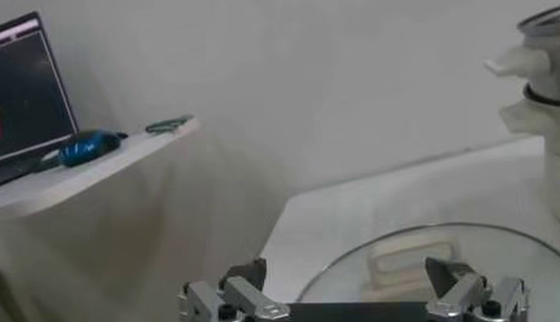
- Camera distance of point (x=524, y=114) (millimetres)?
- 387 millimetres or so.
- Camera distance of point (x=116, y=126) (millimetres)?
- 877 millimetres or so.
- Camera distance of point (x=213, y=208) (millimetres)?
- 882 millimetres or so.
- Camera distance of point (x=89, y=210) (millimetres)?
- 973 millimetres or so.
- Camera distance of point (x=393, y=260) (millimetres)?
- 367 millimetres or so.
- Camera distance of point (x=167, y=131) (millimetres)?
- 604 millimetres or so.
